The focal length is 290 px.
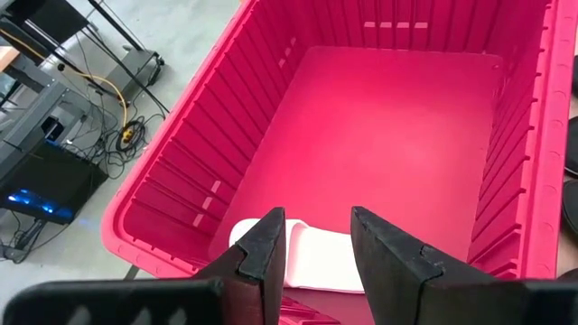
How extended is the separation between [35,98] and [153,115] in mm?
795

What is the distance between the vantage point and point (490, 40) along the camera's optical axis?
0.50 meters

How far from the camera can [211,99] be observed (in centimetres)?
44.9

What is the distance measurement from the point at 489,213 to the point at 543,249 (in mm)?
125

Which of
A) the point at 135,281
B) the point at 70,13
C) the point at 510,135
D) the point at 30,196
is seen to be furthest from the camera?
the point at 70,13

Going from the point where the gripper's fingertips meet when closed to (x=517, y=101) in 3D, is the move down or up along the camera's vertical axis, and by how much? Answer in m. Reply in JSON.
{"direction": "up", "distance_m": 0.093}

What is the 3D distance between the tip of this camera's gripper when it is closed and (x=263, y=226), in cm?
3.0

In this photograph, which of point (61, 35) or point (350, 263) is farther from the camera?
point (61, 35)

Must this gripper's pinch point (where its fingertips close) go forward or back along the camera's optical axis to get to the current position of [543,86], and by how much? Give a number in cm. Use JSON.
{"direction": "forward", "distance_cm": 16.3}

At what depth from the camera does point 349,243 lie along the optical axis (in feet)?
1.39

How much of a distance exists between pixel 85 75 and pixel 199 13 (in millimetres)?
1220

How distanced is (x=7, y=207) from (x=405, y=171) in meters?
2.41

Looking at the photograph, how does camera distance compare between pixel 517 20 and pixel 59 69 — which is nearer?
pixel 517 20

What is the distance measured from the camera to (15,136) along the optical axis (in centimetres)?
186.1

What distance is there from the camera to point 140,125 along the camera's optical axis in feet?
7.66

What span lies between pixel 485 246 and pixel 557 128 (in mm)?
136

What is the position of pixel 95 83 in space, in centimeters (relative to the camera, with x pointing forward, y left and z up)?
(250.9, 170.0, 71.0)

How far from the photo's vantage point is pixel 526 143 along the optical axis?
0.25 metres

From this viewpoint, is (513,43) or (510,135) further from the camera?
(513,43)

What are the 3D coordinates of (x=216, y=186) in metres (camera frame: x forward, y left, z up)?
(0.502, 0.129, -0.036)

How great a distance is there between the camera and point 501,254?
25.5 centimetres

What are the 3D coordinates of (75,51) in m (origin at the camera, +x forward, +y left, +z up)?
(2.667, 1.992, 1.048)

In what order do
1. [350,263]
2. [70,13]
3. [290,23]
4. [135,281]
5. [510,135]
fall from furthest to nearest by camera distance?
1. [70,13]
2. [290,23]
3. [350,263]
4. [510,135]
5. [135,281]

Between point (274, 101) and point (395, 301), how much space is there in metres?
0.56

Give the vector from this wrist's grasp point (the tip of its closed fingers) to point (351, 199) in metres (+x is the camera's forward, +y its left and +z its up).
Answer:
(0.371, -0.089, -0.036)

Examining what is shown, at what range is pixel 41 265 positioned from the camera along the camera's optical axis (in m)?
2.02

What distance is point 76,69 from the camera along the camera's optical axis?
7.844ft
